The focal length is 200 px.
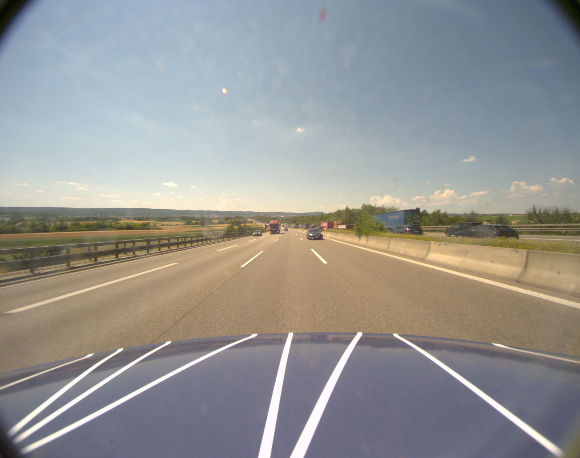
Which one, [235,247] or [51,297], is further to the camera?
[235,247]

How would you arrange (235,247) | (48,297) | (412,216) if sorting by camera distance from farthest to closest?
(412,216)
(235,247)
(48,297)

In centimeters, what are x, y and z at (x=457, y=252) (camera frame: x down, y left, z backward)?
(72, -575, -704)

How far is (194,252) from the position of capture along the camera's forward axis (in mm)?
16810

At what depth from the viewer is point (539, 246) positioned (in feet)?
24.2

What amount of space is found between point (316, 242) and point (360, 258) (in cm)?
1173

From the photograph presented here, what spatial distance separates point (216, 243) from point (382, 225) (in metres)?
19.6

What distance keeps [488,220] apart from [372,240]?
2465 cm

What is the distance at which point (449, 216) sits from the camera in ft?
128

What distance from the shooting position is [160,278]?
7523 millimetres

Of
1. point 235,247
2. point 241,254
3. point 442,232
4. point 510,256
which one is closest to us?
point 510,256

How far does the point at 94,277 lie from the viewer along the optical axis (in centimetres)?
831

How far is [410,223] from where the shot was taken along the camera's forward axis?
31.4 m

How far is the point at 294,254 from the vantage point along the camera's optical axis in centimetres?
1300

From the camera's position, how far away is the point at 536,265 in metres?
4.75

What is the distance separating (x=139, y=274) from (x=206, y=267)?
8.52 ft

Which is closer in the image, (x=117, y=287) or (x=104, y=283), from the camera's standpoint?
(x=117, y=287)

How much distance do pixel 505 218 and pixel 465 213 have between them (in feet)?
22.5

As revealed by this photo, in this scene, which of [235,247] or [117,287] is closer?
[117,287]

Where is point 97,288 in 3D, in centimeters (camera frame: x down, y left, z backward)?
(183, 619, -652)

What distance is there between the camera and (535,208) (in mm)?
24162

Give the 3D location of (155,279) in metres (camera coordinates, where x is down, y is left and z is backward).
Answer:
(1.78, 5.01, -7.52)

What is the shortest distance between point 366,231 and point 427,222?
3595 cm
